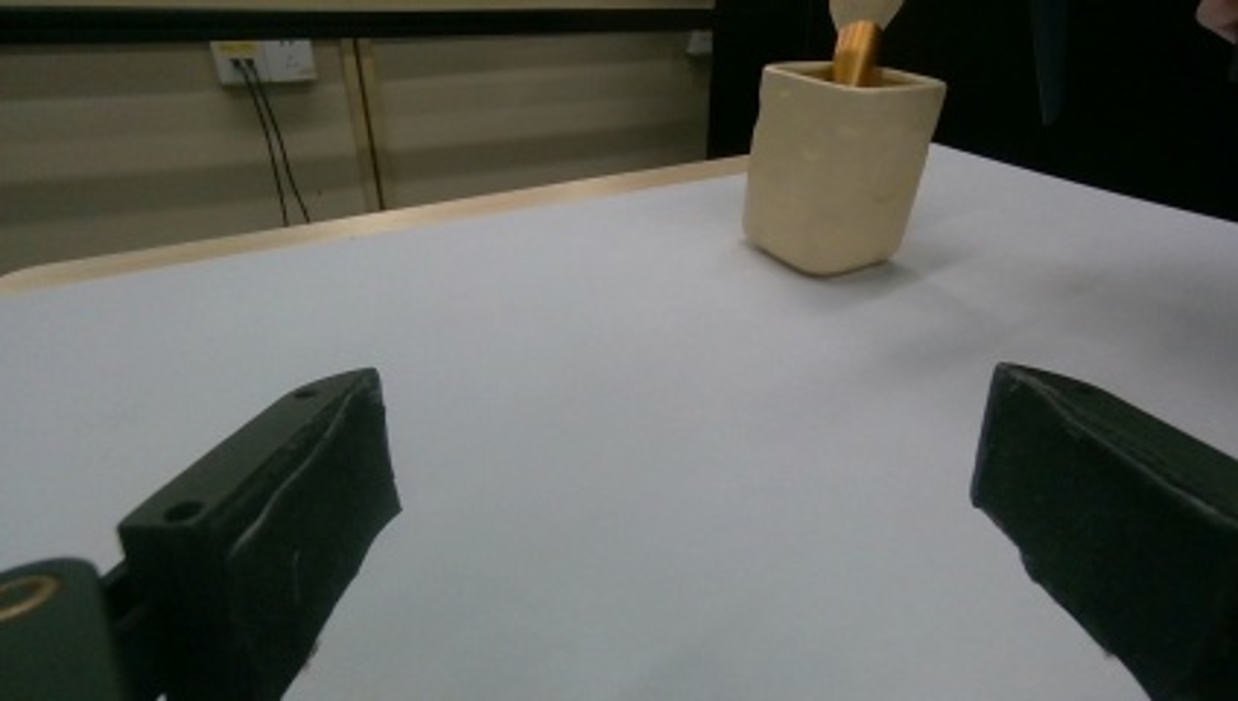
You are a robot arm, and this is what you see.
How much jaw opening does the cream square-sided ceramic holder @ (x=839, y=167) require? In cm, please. roughly 9.7 cm
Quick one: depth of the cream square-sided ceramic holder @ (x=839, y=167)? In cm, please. roughly 34.0 cm
